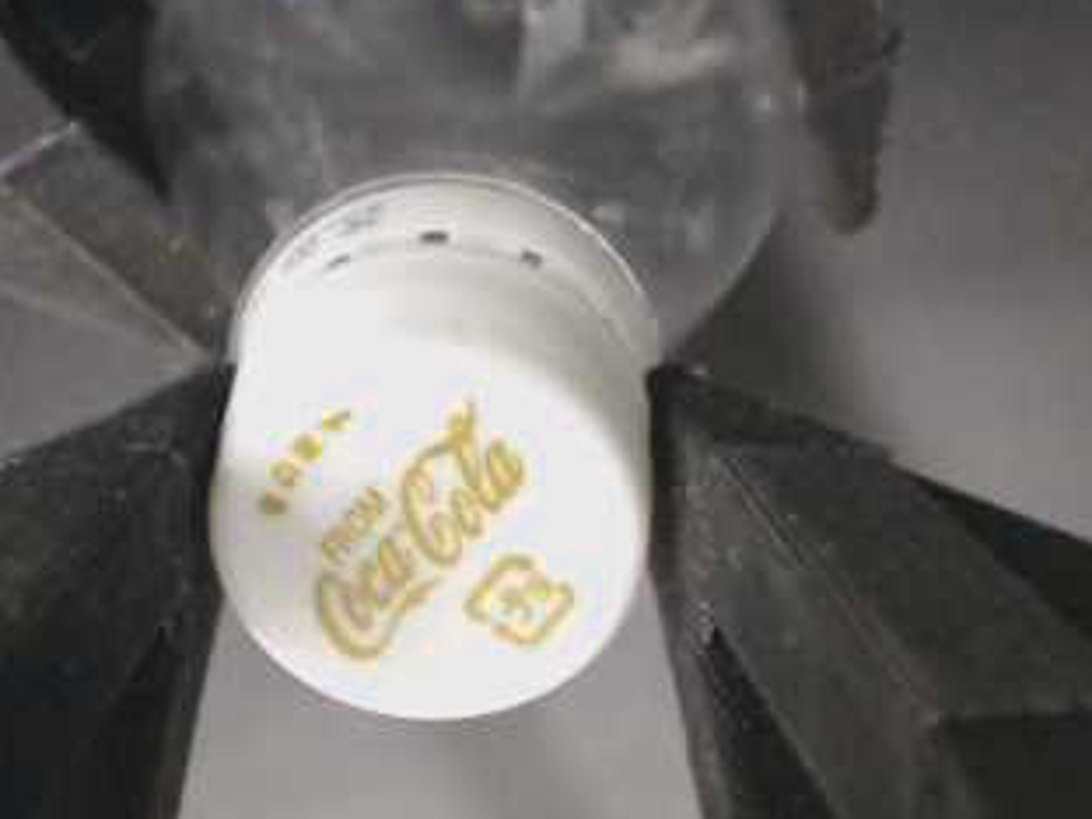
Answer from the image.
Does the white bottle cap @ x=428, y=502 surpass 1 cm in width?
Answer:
yes
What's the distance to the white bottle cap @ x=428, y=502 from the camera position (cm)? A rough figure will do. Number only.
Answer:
15
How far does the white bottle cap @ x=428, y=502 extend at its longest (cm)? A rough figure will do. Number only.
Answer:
4
